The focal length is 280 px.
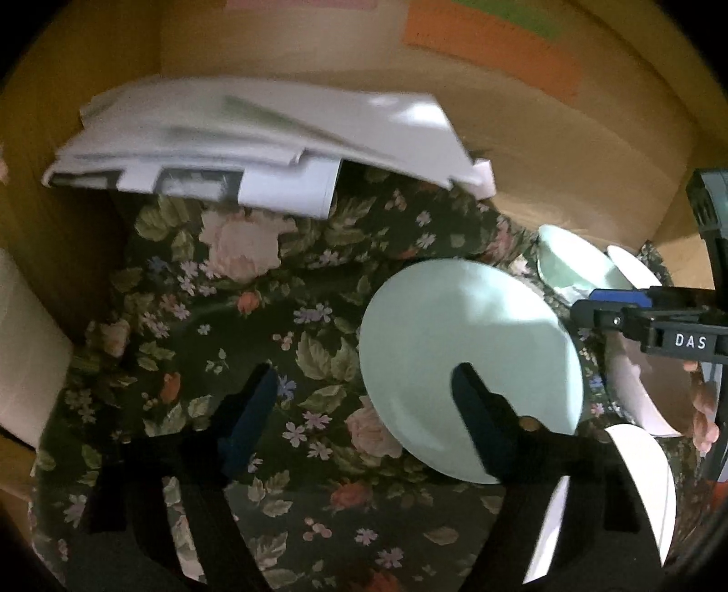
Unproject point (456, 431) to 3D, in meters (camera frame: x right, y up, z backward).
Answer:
(0.059, -0.088, -0.155)

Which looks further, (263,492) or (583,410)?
(583,410)

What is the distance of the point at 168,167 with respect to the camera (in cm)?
9.5

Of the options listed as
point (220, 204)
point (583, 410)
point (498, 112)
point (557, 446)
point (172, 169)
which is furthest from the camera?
point (498, 112)

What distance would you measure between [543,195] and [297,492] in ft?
1.297

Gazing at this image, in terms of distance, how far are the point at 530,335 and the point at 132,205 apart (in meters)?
0.322

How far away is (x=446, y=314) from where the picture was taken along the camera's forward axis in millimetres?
220

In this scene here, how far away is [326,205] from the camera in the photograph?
0.358ft

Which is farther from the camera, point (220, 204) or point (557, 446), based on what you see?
point (220, 204)

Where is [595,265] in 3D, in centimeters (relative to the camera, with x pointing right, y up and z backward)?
(31.7, 3.7, -28.3)

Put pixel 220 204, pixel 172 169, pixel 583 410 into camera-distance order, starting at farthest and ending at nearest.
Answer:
pixel 583 410, pixel 220 204, pixel 172 169

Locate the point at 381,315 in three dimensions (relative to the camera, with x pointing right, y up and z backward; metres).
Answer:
(0.013, -0.016, -0.197)

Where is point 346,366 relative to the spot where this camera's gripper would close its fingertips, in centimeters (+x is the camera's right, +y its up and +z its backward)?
(-1.1, -1.4, -4.9)

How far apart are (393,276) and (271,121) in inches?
5.68

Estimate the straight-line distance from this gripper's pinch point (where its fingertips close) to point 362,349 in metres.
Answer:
0.043

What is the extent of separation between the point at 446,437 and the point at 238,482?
0.125 m

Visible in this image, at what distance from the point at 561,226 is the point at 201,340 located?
448 mm

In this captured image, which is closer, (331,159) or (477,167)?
(331,159)

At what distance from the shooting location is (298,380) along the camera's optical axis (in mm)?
166

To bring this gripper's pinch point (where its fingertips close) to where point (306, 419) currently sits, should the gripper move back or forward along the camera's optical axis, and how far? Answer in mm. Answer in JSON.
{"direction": "forward", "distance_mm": 20}

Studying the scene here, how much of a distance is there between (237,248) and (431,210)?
13.3 cm

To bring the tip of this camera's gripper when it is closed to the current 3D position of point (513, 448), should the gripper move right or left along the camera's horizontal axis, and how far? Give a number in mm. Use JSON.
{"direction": "right", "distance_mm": 42}

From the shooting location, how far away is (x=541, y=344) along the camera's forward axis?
20.6 cm

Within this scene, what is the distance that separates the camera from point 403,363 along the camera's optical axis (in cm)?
18.5

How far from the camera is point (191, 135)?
0.097m

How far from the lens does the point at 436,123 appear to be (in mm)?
161

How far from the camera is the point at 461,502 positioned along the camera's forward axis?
0.120 metres
